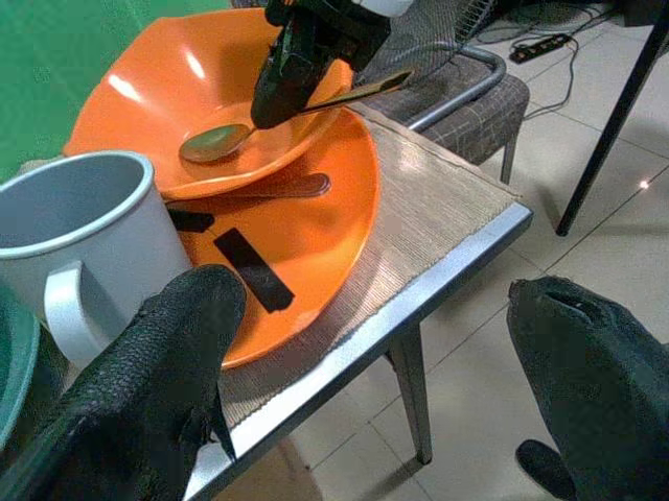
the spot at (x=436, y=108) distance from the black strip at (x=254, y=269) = 57.7 centimeters
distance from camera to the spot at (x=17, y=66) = 33.0 centimeters
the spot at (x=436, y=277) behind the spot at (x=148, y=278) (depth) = 4.2 centimeters
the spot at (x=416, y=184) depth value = 28.1 centimeters
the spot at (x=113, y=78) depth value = 30.6 centimeters
